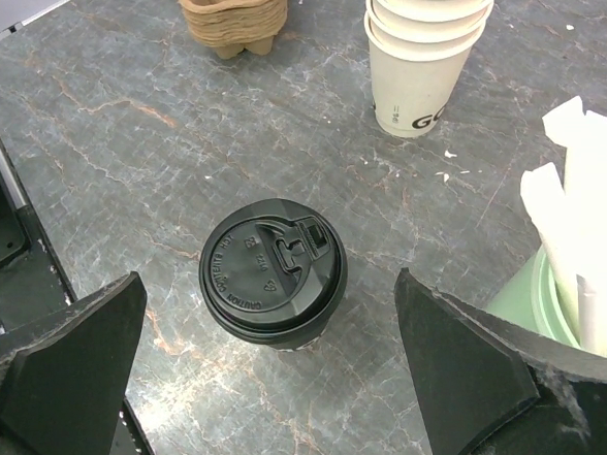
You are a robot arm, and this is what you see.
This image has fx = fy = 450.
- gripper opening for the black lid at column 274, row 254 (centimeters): 8.4
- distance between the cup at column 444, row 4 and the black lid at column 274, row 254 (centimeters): 19.2
